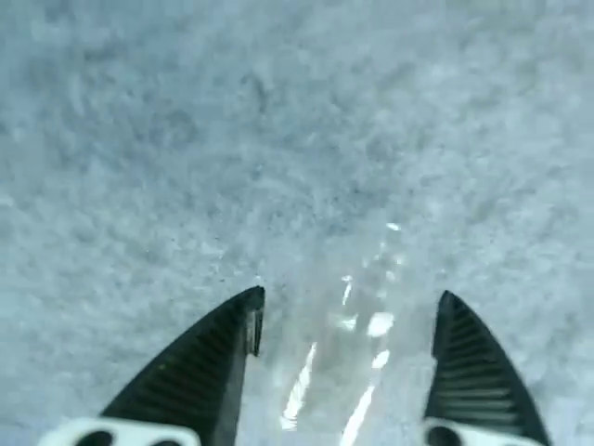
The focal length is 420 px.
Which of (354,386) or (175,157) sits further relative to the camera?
(354,386)

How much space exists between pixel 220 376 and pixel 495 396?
0.057 m

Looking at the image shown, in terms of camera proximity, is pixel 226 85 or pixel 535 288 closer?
pixel 226 85

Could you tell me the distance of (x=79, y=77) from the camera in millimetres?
113

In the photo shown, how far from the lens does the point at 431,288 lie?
0.464 ft

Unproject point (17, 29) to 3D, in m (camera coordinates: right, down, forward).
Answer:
(-0.075, -0.050, 0.107)

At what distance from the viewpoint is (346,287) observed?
14.3cm

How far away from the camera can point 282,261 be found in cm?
13.9

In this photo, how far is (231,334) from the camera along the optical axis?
0.104 meters

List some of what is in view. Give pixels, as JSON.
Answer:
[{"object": "clear bottle", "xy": [353, 325]}]

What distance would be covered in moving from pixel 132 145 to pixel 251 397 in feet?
0.368

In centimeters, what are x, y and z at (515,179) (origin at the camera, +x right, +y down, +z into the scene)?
(5.8, -1.2, 11.8)

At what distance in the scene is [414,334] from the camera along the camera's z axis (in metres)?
0.152

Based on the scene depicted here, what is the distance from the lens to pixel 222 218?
0.132 metres

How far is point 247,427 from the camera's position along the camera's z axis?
0.607 ft

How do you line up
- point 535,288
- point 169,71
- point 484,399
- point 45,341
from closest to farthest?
point 484,399, point 169,71, point 535,288, point 45,341

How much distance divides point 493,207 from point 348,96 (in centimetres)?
5.4

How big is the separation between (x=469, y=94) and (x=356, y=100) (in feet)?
0.094
